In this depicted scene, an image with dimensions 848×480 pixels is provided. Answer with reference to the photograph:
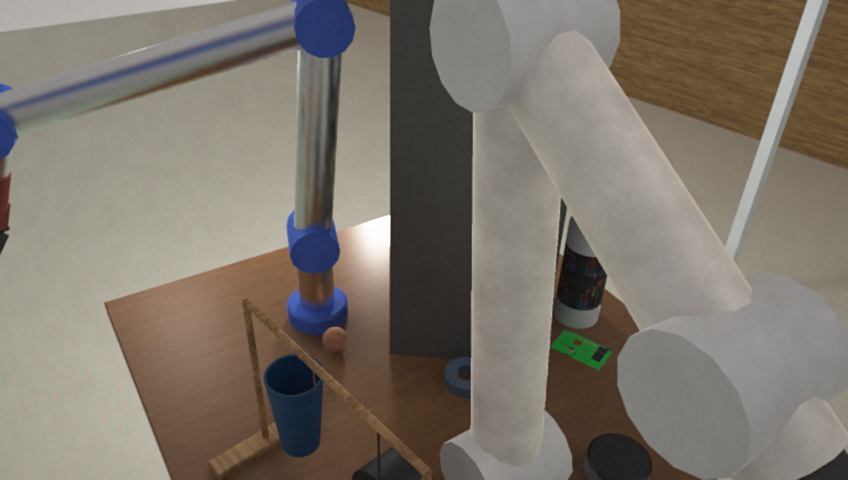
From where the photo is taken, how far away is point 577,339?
1.174 metres

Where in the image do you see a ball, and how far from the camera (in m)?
(335, 339), 1.110 m

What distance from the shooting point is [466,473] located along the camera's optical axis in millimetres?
808

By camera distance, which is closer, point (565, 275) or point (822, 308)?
point (822, 308)

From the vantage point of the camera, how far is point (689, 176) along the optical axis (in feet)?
10.916

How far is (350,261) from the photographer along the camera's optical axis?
1.333 m

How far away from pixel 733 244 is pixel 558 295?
4.786ft

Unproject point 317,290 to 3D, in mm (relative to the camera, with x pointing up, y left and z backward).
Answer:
(-81, 170, -1135)

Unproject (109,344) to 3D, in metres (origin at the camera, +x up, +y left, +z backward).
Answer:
(-0.338, 1.019, -2.305)

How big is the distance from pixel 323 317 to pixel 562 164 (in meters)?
0.695

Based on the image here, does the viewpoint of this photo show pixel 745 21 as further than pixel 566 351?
Yes

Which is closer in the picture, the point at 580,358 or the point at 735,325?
the point at 735,325

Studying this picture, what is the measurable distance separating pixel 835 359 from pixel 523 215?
10.40 inches

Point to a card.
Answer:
(581, 349)

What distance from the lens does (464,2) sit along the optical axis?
551mm

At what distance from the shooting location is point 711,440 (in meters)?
0.458

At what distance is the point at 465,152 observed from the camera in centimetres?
91.7

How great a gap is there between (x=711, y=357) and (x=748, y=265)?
8.418ft

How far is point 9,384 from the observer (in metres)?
2.152
